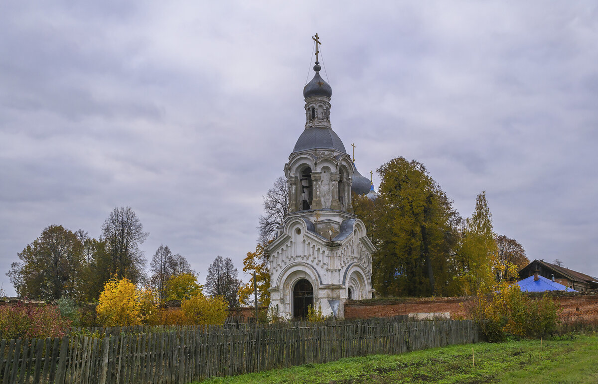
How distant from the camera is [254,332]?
11664mm

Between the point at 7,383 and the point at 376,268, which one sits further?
the point at 376,268

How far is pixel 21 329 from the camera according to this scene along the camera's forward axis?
9844mm

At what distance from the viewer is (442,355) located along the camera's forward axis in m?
13.9

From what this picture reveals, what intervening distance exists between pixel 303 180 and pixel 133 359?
1998 cm

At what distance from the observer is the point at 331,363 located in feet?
41.8

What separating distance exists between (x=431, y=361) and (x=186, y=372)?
6.79 m

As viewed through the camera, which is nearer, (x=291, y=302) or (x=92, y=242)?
(x=291, y=302)

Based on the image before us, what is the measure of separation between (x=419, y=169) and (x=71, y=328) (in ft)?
75.3

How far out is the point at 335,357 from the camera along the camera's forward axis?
13.3m

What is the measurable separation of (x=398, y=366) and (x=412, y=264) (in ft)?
57.4

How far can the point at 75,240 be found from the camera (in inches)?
1532

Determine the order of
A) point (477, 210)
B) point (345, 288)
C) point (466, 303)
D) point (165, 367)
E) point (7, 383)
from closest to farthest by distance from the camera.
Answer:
point (7, 383)
point (165, 367)
point (466, 303)
point (345, 288)
point (477, 210)

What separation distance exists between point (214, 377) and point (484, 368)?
6602 millimetres

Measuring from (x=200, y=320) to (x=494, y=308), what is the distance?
12388 millimetres

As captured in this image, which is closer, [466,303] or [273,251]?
[466,303]

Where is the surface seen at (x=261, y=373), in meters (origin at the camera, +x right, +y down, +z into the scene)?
(-0.90, 4.41, 11.20)

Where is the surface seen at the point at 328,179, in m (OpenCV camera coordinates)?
(1.72, -0.72, 26.72)

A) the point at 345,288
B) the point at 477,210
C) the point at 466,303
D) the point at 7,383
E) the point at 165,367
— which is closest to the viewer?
the point at 7,383

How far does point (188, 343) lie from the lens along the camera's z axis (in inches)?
400

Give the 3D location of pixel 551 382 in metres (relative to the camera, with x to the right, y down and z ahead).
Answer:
(5.15, 3.88, 9.39)

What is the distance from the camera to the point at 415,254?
2812 cm

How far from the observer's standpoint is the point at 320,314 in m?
21.0
